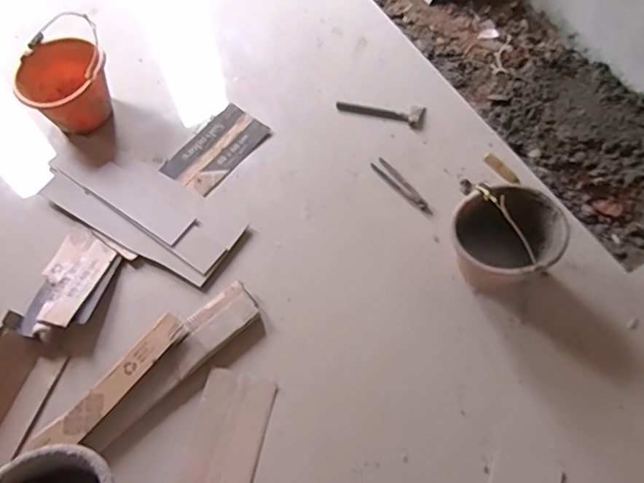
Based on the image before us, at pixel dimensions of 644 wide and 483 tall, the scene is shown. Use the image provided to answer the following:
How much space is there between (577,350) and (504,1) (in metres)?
1.404

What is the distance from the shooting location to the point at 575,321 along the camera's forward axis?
136.5cm

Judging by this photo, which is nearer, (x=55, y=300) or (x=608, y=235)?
(x=55, y=300)

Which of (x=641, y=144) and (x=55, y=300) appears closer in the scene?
(x=55, y=300)

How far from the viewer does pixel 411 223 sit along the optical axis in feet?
5.050

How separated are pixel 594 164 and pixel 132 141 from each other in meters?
1.449

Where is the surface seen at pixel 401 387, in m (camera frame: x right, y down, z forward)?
(0.198, 0.362, 1.308)

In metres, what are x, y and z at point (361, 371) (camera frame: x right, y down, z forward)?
(0.100, 0.326, 1.326)

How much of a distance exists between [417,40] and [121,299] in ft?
4.448

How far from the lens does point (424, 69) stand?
1.793 m

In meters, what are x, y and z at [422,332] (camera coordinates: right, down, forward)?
(0.258, 0.235, 1.358)

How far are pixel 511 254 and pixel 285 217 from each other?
63.8 centimetres

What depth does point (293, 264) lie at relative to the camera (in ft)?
4.924

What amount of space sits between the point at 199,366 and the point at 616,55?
5.554 ft

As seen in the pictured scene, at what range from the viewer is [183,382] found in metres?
1.310

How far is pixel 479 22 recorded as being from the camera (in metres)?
1.974

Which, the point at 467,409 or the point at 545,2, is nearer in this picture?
the point at 467,409

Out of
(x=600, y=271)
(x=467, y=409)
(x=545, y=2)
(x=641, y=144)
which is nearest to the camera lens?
(x=467, y=409)

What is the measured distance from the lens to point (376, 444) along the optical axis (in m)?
1.250

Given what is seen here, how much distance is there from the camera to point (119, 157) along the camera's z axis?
1.627 metres

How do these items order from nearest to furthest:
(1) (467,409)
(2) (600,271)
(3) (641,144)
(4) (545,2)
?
(1) (467,409), (2) (600,271), (3) (641,144), (4) (545,2)

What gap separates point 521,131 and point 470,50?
0.403 metres

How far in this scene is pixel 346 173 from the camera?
1641 millimetres
